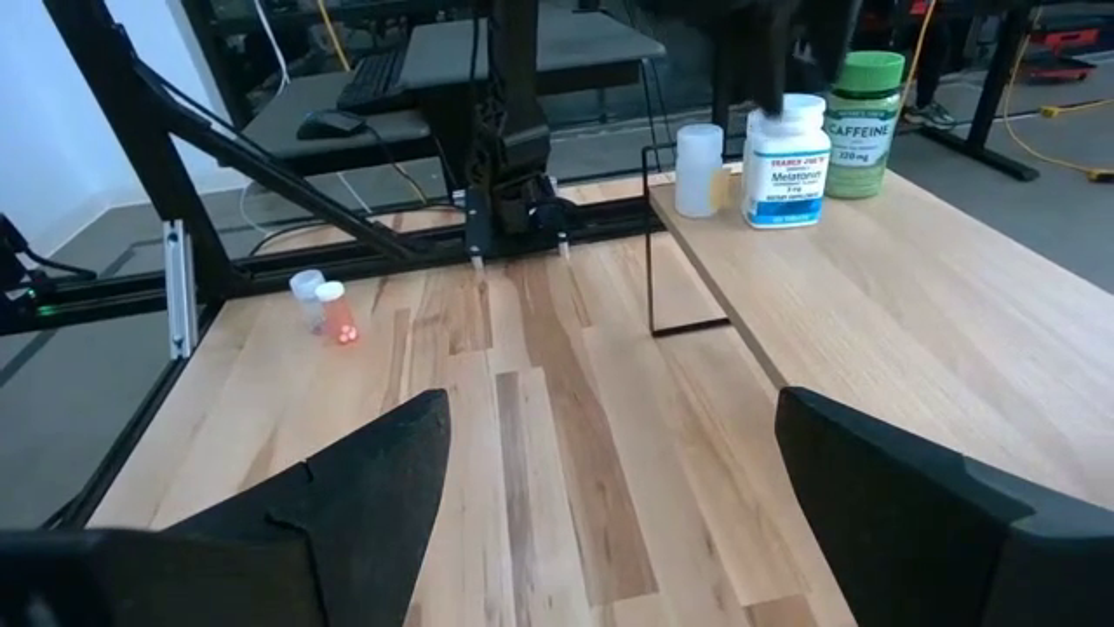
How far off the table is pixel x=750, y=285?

roughly 0.144 meters

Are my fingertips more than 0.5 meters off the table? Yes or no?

no

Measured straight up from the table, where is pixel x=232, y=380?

roughly 0.000 meters

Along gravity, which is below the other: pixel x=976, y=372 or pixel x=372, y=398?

pixel x=372, y=398

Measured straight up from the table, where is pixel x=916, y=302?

roughly 0.143 meters

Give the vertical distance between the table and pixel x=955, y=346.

roughly 0.143 meters

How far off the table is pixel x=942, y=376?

roughly 0.144 meters

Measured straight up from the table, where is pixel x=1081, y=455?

roughly 0.144 meters

